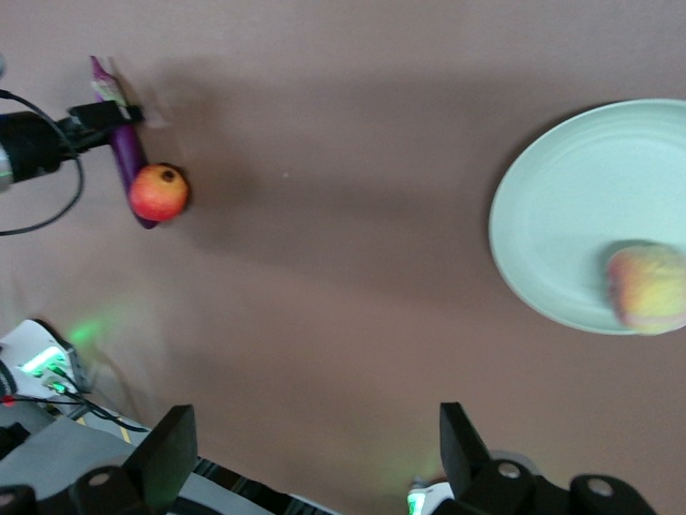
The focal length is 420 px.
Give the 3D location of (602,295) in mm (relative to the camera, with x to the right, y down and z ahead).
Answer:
(266, 38, 425)

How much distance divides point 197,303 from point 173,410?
60.9 centimetres

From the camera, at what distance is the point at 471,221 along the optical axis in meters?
0.46

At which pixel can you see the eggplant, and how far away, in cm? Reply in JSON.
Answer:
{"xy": [128, 155], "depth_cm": 58.3}

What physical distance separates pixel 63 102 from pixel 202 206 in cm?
28.2

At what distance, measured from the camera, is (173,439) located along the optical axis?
5.07 inches

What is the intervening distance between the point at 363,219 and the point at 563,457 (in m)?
0.41

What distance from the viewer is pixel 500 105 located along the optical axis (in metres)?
0.40

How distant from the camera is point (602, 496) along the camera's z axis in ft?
0.30

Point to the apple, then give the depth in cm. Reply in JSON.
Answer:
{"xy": [159, 191], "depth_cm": 56.3}

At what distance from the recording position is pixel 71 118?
510mm

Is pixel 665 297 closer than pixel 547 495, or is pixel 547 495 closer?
pixel 547 495

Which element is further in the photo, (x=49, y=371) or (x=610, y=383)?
(x=49, y=371)

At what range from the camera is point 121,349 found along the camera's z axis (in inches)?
35.40

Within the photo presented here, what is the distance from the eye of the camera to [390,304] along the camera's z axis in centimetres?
55.0

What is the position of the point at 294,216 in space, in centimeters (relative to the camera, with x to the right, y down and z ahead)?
(-6.8, -5.7, 55.4)

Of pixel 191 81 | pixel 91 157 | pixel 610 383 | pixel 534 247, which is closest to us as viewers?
pixel 534 247

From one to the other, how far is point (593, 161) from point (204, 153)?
469 millimetres

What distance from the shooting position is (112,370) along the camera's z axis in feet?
3.16

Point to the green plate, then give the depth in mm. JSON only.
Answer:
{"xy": [557, 214], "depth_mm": 411}
